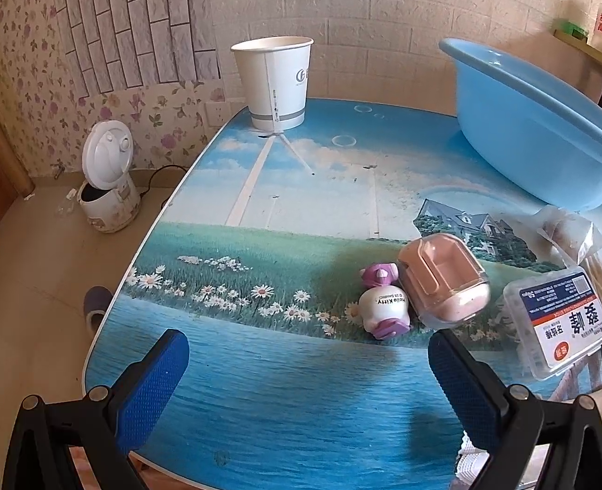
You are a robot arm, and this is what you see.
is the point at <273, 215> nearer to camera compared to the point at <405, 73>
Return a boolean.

True

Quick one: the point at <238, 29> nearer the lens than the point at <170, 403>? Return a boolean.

False

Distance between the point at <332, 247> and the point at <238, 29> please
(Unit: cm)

They're about 71.4 cm apart.

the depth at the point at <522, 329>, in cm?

9.9 cm, roughly.

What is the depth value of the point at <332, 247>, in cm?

The point at <332, 247> sits about 16.3 cm away.

